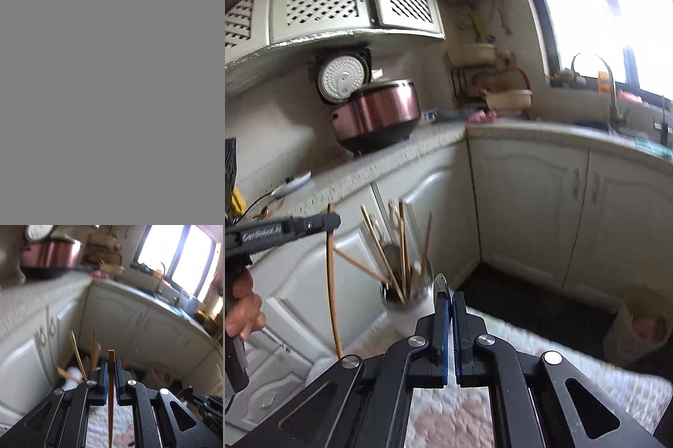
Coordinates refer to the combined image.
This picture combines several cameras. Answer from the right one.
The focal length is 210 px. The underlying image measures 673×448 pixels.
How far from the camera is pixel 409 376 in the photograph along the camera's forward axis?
59 millimetres

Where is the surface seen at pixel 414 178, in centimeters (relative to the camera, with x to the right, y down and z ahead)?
(-10.3, -14.2, 63.8)

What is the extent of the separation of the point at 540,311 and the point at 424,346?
0.975 meters

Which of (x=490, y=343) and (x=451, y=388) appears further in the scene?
(x=451, y=388)

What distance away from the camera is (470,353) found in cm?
7.0

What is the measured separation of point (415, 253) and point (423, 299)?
16.51 inches

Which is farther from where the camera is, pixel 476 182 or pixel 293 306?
pixel 476 182

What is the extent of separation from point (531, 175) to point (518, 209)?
0.532 ft

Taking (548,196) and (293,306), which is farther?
(548,196)

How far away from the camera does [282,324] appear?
1.190 ft

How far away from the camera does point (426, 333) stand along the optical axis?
0.269 ft

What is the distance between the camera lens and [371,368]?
6.1 cm

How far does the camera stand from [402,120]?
0.585 m

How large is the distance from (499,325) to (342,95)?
3.084 feet

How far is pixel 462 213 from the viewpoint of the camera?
2.926 feet

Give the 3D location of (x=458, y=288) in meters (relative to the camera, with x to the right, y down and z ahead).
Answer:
(0.047, 0.324, 1.031)

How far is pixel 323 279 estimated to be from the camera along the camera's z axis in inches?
17.97
